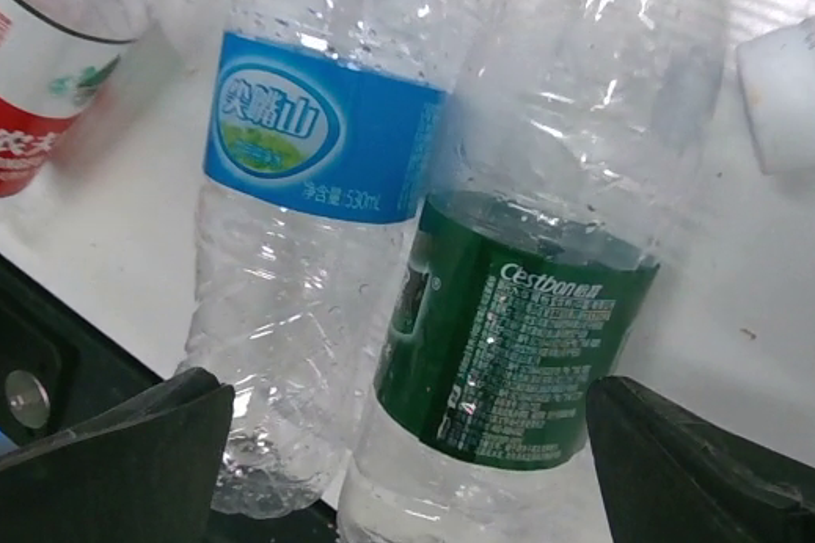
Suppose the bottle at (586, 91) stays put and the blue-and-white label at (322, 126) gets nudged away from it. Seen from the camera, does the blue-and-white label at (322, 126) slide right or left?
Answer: left
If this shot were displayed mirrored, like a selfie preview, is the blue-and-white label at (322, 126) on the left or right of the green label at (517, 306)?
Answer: right
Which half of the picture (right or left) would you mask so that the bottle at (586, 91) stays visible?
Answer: left
